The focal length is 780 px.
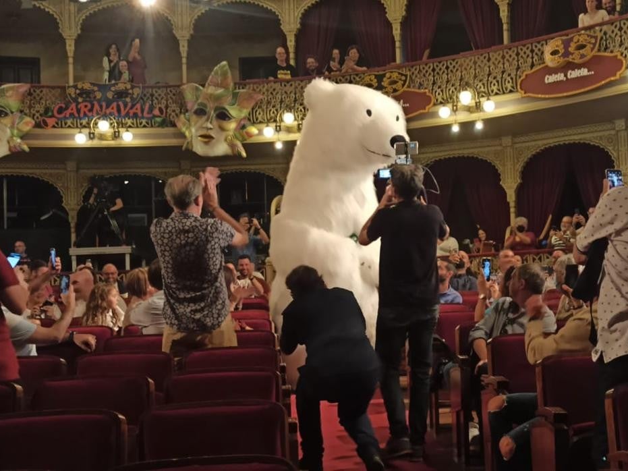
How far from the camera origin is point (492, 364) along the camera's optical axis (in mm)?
3483

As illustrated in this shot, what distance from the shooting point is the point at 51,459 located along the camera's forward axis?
208 centimetres

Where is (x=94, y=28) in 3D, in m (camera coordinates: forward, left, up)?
(16.39, 4.64, 4.37)

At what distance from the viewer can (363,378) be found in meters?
3.34

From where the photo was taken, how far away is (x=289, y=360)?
508 centimetres

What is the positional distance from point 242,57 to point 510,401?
1463 cm

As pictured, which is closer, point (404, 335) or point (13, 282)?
point (13, 282)

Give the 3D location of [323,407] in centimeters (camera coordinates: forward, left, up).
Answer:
(539, -6, -118)

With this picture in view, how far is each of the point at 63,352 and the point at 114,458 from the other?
2.14 m

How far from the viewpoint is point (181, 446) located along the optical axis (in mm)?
2187

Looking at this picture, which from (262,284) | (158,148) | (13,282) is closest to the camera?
(13,282)

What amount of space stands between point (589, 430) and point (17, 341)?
2370mm

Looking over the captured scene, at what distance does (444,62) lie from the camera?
1277cm

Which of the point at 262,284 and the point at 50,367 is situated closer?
the point at 50,367

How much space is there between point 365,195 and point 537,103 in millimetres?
7227

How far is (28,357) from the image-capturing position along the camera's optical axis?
3418 millimetres

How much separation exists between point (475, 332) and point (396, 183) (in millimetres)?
832

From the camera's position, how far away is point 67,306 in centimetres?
327

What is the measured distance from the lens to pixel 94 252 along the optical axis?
13946 millimetres

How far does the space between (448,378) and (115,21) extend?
13.7 meters

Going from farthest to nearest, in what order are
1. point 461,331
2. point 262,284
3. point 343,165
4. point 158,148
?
point 158,148 → point 262,284 → point 343,165 → point 461,331

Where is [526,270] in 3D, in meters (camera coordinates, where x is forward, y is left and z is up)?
(3.53, -0.95, -0.16)
